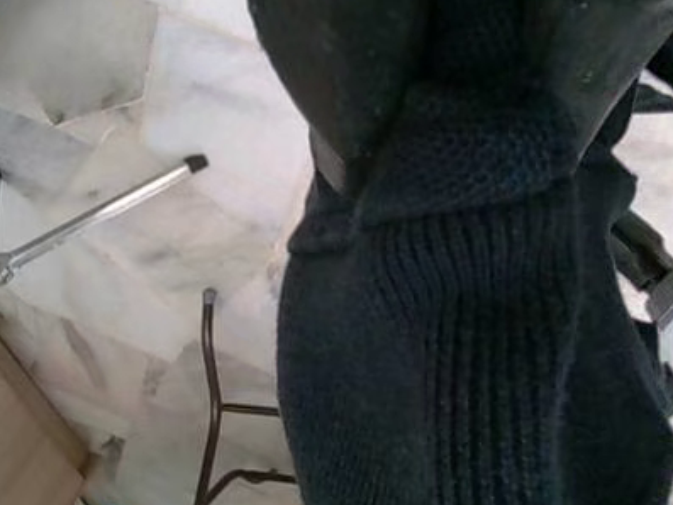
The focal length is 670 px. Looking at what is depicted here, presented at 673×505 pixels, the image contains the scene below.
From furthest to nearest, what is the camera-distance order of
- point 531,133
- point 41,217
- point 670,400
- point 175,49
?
point 41,217 > point 175,49 > point 670,400 > point 531,133

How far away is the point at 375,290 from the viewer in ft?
0.234

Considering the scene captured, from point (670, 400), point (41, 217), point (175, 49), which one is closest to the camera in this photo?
point (670, 400)

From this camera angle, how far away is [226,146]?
107.9 cm

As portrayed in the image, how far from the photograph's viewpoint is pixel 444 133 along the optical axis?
0.060m

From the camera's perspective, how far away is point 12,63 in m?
1.086

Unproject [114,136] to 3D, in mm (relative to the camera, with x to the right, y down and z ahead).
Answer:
(-358, -188, 1122)

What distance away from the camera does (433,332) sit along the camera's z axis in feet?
0.212

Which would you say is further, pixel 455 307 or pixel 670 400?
pixel 670 400

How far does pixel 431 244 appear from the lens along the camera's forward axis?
0.063 m

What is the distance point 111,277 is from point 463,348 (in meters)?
1.355

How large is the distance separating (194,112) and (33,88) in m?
0.270

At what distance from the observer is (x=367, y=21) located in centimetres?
6.1

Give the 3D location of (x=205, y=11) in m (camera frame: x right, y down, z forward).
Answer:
(-0.180, -0.334, 0.952)

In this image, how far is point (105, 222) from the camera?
1251 millimetres

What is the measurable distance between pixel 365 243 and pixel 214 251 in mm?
1174

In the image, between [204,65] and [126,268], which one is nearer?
[204,65]

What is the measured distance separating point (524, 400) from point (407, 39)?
0.115 ft

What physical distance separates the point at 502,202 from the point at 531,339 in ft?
0.043

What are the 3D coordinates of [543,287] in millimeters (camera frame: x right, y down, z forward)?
(19, 3, 62)

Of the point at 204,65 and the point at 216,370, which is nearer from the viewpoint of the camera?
the point at 204,65

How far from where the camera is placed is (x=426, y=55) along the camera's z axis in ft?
0.209
